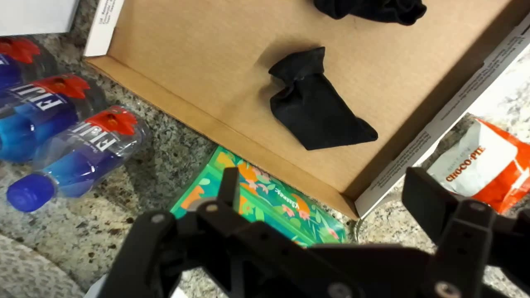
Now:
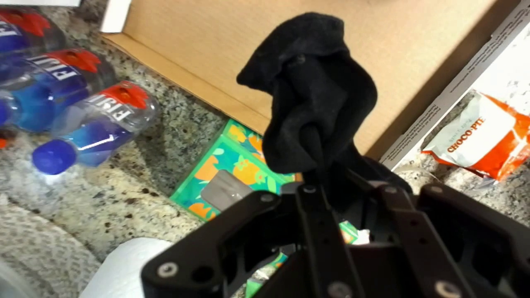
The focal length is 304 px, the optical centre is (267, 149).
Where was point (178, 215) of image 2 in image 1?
hidden
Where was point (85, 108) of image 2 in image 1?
[67, 139]
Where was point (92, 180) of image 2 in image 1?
[76, 210]
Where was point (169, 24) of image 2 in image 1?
[156, 51]
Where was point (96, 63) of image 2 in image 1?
[85, 89]
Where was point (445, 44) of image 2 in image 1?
[436, 70]
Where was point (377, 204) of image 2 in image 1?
on the gripper
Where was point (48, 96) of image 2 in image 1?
[30, 128]
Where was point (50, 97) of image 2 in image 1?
[32, 129]
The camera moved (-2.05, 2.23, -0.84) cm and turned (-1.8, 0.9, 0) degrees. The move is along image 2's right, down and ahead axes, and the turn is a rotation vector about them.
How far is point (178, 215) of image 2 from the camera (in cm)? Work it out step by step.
In image 1: hidden, so can't triangulate
Depth ≈ 37.5 cm
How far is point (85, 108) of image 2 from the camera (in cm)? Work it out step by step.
In image 1: (67, 139)
Lens distortion: small
Corrected for the turn = (67, 139) rotated by (1.8, -0.9, 0) degrees = (60, 129)
Disparity in x = 60 - 85 = -25 px
Pixels from centre = 60 - 267 = -207 px
Depth = (focal length * move right - pixels from centre * move ahead) / disparity = (304 * (-2.05) - (-207) * (-0.84)) / (-25) = (-623.2 - 173.88) / (-25) = -797.08 / (-25) = 31.9 cm
